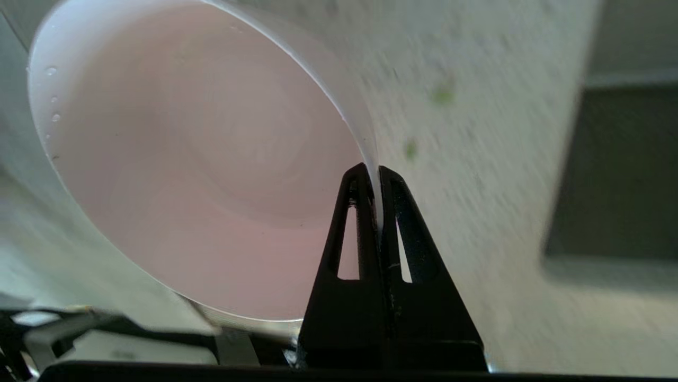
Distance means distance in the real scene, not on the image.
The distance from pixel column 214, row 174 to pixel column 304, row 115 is 6 cm.
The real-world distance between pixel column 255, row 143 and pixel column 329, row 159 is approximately 4 cm.
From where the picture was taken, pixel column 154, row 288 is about 31 cm away.
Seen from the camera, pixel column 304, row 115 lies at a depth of 15 cm.
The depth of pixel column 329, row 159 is 16 cm.
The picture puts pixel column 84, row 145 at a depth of 15 cm.
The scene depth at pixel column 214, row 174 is 18 cm.
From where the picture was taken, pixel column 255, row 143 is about 17 cm away.
